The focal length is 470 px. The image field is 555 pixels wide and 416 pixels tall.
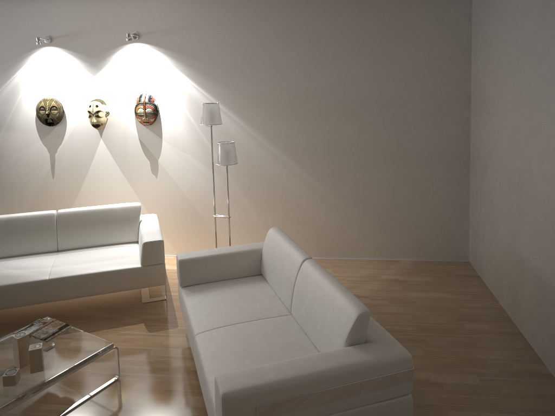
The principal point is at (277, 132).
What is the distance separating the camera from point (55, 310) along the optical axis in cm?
394

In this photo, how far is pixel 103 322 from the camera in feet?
12.2

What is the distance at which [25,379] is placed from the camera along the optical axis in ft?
8.52

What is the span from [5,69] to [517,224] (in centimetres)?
518

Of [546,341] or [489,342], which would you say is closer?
[546,341]

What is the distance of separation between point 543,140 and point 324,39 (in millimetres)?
2310

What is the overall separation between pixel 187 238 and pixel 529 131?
3474 millimetres

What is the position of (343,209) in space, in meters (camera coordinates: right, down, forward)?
(0.68, 0.80, 4.86)

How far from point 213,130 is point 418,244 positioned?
2.39 meters

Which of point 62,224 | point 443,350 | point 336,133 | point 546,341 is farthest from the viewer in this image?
point 336,133

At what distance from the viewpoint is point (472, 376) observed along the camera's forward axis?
2.92 meters

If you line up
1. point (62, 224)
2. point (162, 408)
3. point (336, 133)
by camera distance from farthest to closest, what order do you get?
1. point (336, 133)
2. point (62, 224)
3. point (162, 408)

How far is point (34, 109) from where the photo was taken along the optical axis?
17.0 ft

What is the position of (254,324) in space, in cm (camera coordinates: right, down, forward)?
(-14, 115, 282)

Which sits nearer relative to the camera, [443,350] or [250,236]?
[443,350]

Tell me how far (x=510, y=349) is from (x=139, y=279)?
9.14 feet

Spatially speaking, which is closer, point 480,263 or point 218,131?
point 480,263

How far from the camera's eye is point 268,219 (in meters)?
4.97

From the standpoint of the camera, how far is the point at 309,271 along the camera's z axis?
2811mm

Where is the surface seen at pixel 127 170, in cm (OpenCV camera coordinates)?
(-161, 41, 511)

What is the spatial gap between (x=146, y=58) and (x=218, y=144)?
137 centimetres

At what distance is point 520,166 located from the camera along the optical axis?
3381 mm

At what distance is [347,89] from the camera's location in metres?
4.73
